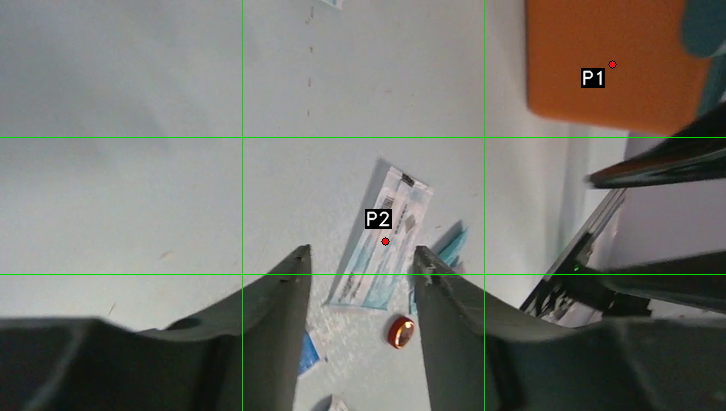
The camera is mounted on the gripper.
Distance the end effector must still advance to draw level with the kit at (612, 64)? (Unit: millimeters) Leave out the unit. 177
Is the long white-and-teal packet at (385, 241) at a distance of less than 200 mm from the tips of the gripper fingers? Yes
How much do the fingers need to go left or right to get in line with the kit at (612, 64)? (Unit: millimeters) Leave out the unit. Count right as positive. 189
